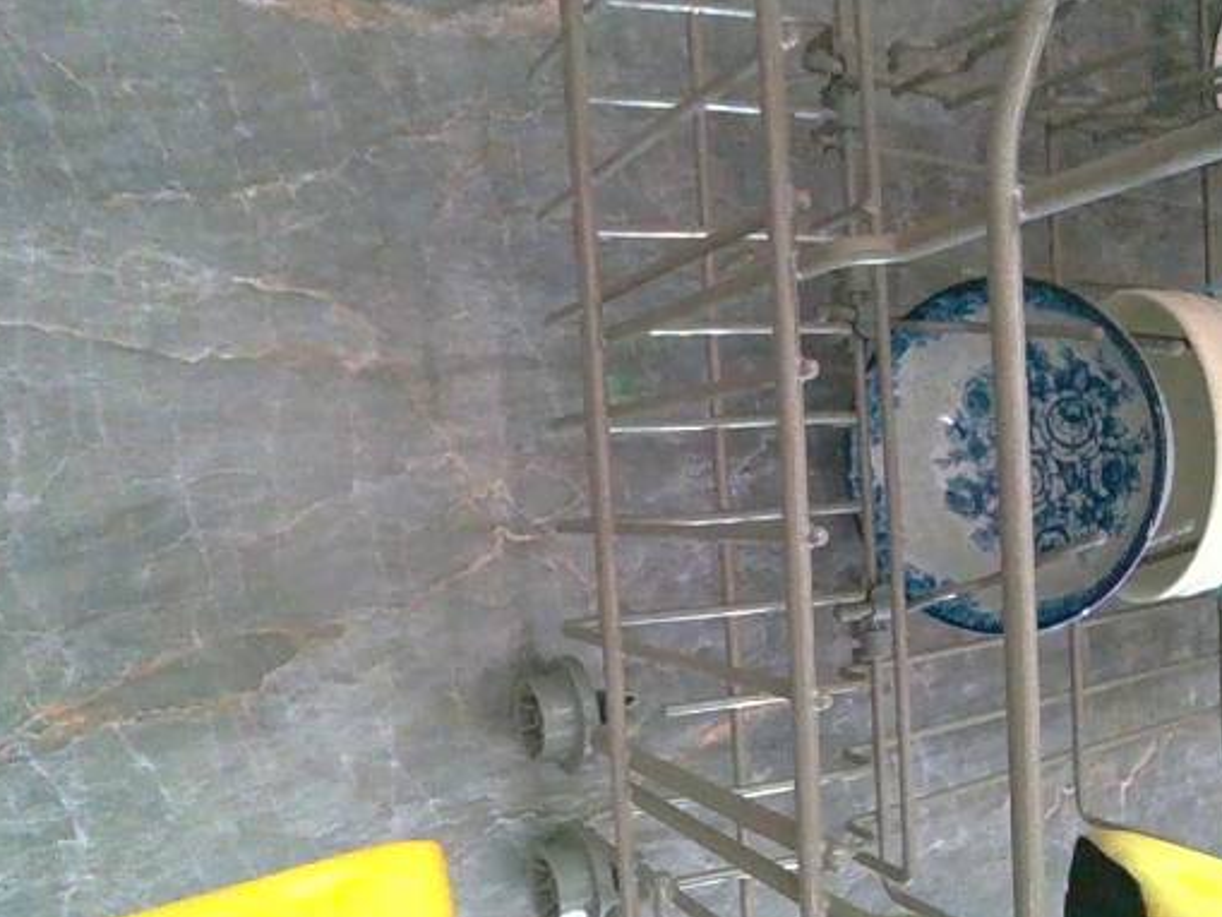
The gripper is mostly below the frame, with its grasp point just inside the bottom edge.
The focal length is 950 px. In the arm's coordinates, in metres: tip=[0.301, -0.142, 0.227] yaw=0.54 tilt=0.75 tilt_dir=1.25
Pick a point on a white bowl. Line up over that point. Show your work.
White bowl: at (1196, 555)
Spot straight below the gripper: (334, 668)
Offset right in the image ≈ 0.246 m
Offset up in the image ≈ 0.029 m
Image right, in the arm's axes = (cos(yaw), sin(yaw)) = (cos(0.54), sin(0.54)) = (0.858, 0.514)
Image up, in the arm's axes = (-sin(yaw), cos(yaw)) = (-0.514, 0.858)
Move = offset right × image right + offset up × image up = 0.246 × (0.858, 0.514) + 0.029 × (-0.514, 0.858) = (0.196, 0.151) m
New position = tip + move = (0.301, -0.142) + (0.196, 0.151) = (0.497, 0.009) m
Length of the move = √(0.196² + 0.151²) = 0.247 m
Lined up already (within 0.02 m)? 0.247 ≥ 0.02, so no
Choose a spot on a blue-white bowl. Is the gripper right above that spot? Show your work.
Blue-white bowl: at (1100, 430)
Spot straight below the gripper: (334, 668)
Offset right in the image ≈ 0.226 m
Offset up in the image ≈ 0.071 m
Image right, in the arm's axes = (cos(yaw), sin(yaw)) = (cos(0.54), sin(0.54)) = (0.858, 0.514)
Image up, in the arm's axes = (-sin(yaw), cos(yaw)) = (-0.514, 0.858)
Move = offset right × image right + offset up × image up = 0.226 × (0.858, 0.514) + 0.071 × (-0.514, 0.858) = (0.157, 0.177) m
New position = tip + move = (0.301, -0.142) + (0.157, 0.177) = (0.458, 0.035) m
Length of the move = √(0.157² + 0.177²) = 0.237 m
Lined up (within 0.02 m)? 0.237 ≥ 0.02, so no
